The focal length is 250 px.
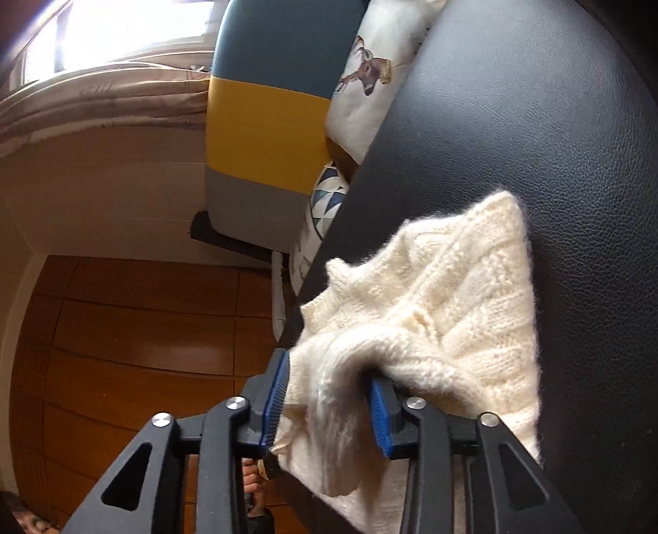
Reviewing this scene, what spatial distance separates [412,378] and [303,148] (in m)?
0.840

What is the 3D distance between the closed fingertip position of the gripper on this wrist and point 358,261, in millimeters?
177

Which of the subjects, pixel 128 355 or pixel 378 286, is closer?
pixel 378 286

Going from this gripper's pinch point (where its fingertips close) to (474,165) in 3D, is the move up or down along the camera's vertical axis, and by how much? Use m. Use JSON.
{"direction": "up", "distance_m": 0.114}

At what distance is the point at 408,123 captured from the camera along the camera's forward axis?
194 millimetres

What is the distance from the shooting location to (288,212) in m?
1.002

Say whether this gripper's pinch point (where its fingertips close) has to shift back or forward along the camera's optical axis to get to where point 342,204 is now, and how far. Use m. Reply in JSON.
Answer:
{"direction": "forward", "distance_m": 0.221}

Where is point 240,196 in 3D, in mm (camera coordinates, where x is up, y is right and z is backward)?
(366, -337, -953)

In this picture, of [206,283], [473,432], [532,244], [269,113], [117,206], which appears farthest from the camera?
[206,283]

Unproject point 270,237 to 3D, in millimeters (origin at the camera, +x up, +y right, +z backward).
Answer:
(223, -241, -1138)

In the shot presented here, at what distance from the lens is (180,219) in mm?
1286

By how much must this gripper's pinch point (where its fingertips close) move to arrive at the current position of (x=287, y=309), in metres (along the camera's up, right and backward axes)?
(-0.061, -0.154, -0.942)

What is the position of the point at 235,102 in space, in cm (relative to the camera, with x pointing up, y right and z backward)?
(59.5, -28.3, -62.6)

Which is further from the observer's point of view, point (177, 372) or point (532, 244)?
point (177, 372)

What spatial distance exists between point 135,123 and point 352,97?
0.894 metres

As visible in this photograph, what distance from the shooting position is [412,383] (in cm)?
9.3

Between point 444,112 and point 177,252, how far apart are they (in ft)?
5.707

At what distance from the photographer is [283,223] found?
41.59 inches

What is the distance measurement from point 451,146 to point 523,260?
0.102m

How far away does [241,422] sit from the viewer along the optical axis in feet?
0.243

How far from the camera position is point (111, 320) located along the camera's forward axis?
1.205 m

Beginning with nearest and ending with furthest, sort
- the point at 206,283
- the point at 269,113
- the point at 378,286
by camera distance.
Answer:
the point at 378,286 < the point at 269,113 < the point at 206,283

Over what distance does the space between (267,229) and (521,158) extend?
1081mm

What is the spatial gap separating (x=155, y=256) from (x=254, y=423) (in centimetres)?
185.6

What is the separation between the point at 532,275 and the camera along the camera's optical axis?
94 mm

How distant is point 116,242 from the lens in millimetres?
1314

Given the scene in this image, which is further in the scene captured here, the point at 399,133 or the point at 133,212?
the point at 133,212
